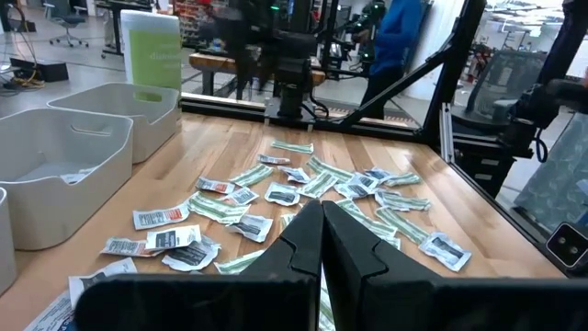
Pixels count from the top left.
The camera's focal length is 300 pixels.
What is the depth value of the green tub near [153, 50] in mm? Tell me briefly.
579 mm.
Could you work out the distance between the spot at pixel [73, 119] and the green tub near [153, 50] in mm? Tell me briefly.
That's roughly 231 mm.
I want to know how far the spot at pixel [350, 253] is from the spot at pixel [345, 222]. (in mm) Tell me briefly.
17 mm or so.
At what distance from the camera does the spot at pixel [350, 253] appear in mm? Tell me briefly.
Maybe 68 mm.
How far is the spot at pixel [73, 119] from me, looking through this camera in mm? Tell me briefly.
It's about 418 mm away.
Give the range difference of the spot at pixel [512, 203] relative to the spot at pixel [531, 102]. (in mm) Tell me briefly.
The spot at pixel [512, 203] is 1984 mm farther back.
